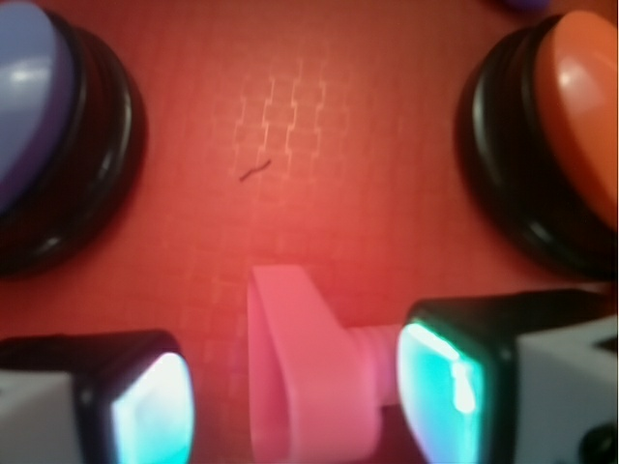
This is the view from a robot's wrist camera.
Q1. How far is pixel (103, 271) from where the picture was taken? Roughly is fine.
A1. 9 cm.

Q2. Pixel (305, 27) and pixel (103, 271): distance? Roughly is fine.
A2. 10 cm.

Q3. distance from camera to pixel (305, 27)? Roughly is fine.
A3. 11 cm.

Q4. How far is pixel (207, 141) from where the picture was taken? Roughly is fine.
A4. 10 cm.

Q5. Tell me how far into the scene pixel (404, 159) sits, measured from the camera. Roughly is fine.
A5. 10 cm.

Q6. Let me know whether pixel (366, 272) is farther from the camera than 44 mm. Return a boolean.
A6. True

